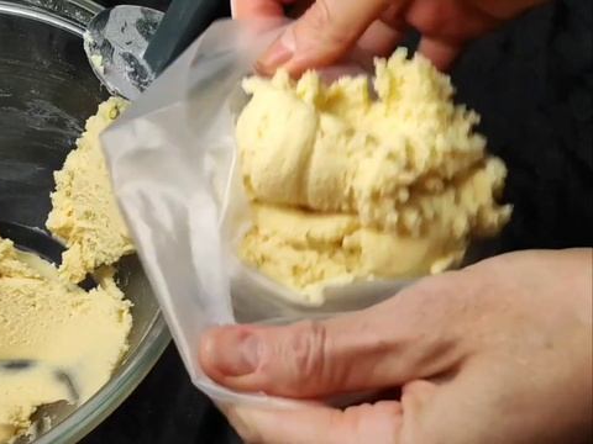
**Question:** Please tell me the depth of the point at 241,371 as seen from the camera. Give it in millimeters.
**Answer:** 547 mm.

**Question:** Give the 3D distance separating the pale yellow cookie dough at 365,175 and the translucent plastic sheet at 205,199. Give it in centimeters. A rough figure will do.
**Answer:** 7 cm.

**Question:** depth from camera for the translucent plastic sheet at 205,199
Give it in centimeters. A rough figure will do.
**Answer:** 58 cm.

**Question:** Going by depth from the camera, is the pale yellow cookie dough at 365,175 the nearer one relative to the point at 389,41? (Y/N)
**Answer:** Y.

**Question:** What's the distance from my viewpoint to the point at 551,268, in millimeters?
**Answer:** 531 mm.

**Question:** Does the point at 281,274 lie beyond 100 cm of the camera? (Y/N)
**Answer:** N.

